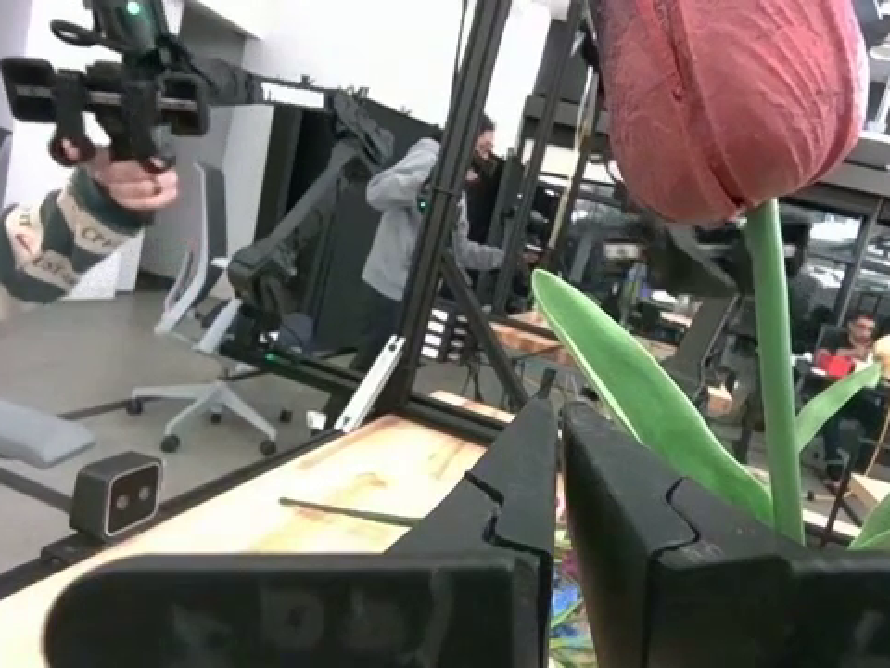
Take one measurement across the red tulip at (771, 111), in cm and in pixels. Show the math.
True size: about 3.3 cm
Edges: (610, 111), (863, 111)
Size in pixels = 863 - 610 = 253 px
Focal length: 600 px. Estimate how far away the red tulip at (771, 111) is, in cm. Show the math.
Depth = focal length * true size / size in pixels = 600 * 3.3 / 253 = 7.8 cm
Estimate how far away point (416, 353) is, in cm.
82.1
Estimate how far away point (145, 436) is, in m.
2.405
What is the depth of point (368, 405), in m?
0.750
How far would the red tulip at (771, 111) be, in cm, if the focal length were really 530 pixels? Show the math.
Depth = focal length * true size / size in pixels = 530 * 3.3 / 253 = 6.9 cm
